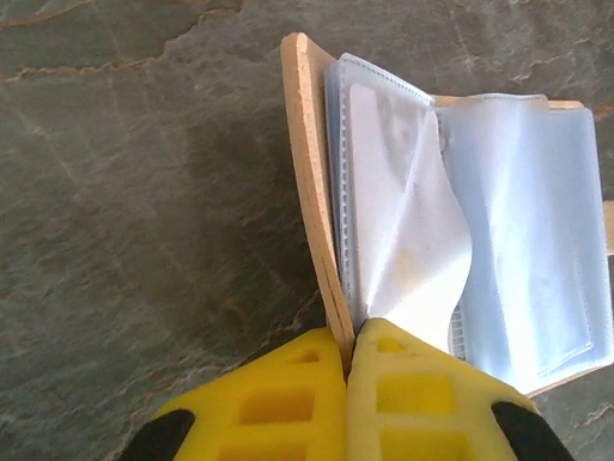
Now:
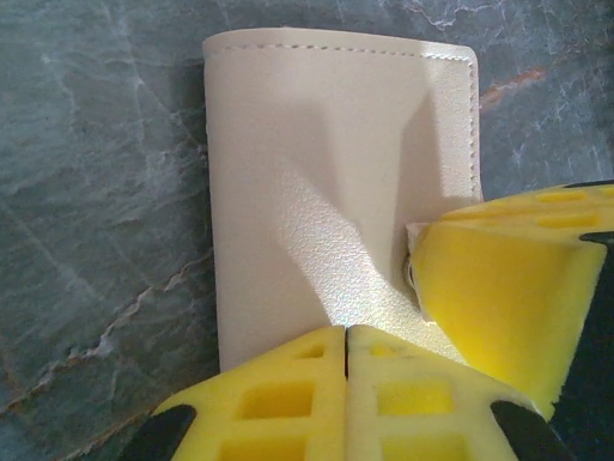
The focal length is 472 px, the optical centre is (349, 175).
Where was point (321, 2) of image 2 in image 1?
[424, 76]
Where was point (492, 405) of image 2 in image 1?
on the gripper
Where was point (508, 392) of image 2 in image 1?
on the gripper
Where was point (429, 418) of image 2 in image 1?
on the gripper
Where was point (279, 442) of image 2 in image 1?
on the gripper
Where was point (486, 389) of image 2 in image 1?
on the gripper
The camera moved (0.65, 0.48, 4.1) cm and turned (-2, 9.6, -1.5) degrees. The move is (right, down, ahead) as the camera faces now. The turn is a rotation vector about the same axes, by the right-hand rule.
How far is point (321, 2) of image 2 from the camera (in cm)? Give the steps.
Match in image 1: (424, 76)
Lens distortion: small
With the camera's turn undone = (424, 76) rotated by (2, -9.6, 1.5) degrees = (347, 61)
Shift in y = 61 - 2 = 59 px
Pixels from centre = 61 - 175 = -114 px
Depth = (focal length * move down - pixels from centre * move ahead) / shift = (472 * 0.48 - (-114) * 4.1) / 59 = (226.56 - (-467.4)) / 59 = 693.96 / 59 = 11.8 cm
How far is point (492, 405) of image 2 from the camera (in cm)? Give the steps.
Match in image 1: it moves with the camera, so can't triangulate
Depth ≈ 6.1 cm
